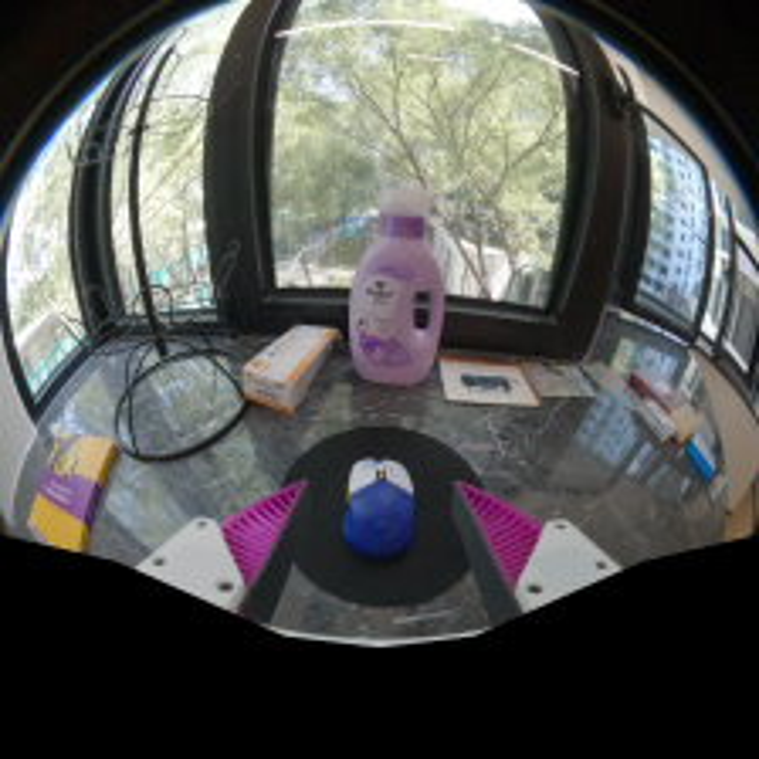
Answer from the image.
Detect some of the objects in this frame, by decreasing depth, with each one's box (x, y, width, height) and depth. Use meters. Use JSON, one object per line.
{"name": "white picture card", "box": [437, 356, 105, 51], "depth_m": 0.451}
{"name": "purple detergent bottle", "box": [349, 186, 95, 200], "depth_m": 0.400}
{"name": "white orange box", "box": [244, 325, 95, 88], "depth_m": 0.362}
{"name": "round black mouse pad", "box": [285, 427, 196, 180], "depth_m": 0.229}
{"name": "blue computer mouse", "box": [342, 457, 71, 102], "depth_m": 0.225}

